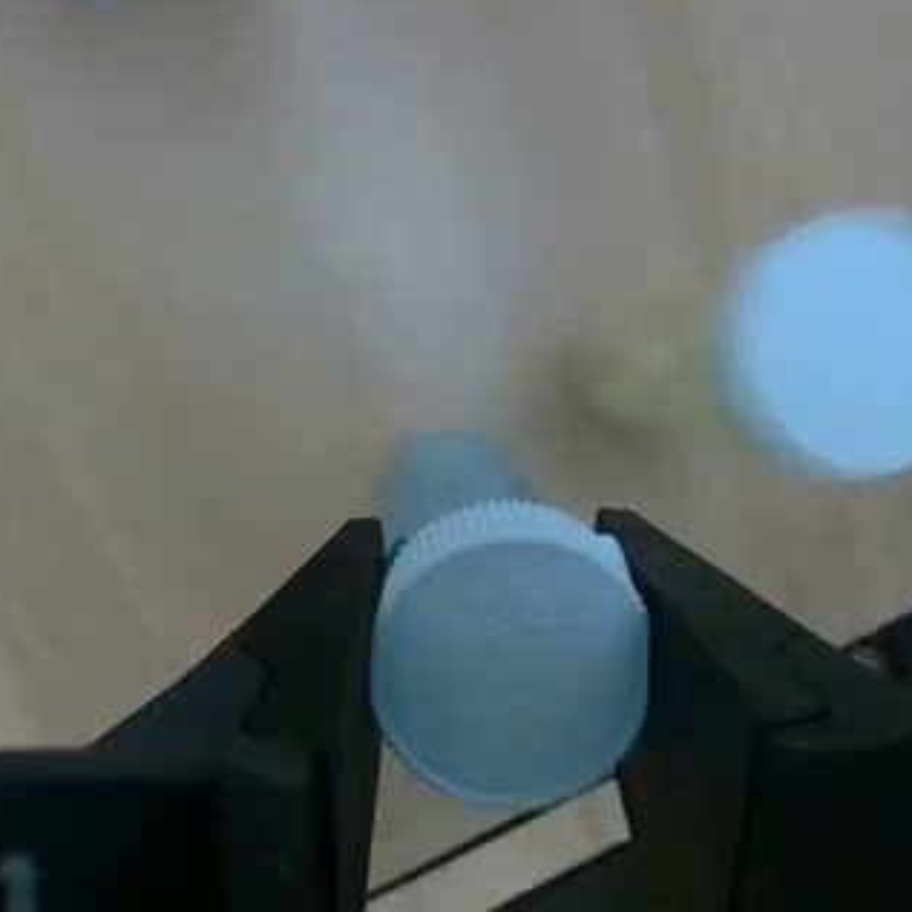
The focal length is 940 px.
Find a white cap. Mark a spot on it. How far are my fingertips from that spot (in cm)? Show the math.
Where the fingertips would meet: at (473, 561), depth ≈ 10.9 cm
White cap: at (507, 648), depth ≈ 8.2 cm
Forward = object depth - fingertip depth = 8.2 - 10.9 = -2.7 cm
Right of the fingertips ≈ 0.0 cm
Down from the fingertips ≈ 0.3 cm
Distance = sqrt(forward^2 + right^2 + down^2) = sqrt((-2.7)^2 + 0.0^2 + 0.3^2) = 2.7 cm
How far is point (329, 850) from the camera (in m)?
0.066
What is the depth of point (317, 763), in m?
0.061
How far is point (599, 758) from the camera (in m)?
0.084
